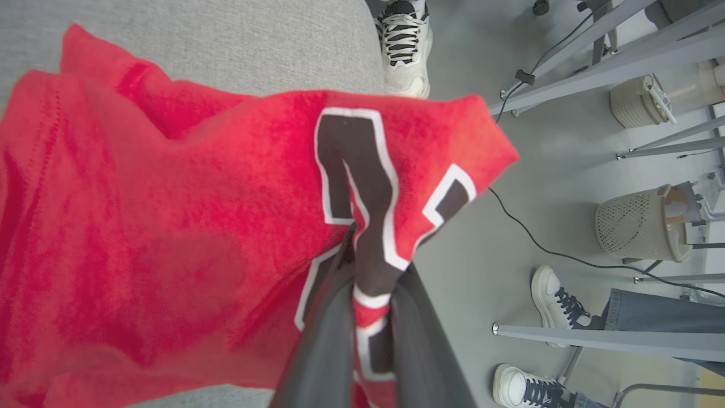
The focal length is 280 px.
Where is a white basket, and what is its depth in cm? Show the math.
Pixel: (632, 236)
Edges: (630, 194), (646, 259)
Apparent size = √((646 - 630)² + (259 - 194)²) = 67 px
Actual size ≈ 24.5 cm
Depth = focal length · actual size / apparent size = 280 · 24.5 / 67 = 102.4 cm
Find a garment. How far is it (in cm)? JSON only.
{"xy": [142, 242], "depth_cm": 13.3}
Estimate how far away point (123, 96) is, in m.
0.134
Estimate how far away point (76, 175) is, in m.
0.124
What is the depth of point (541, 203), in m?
1.047
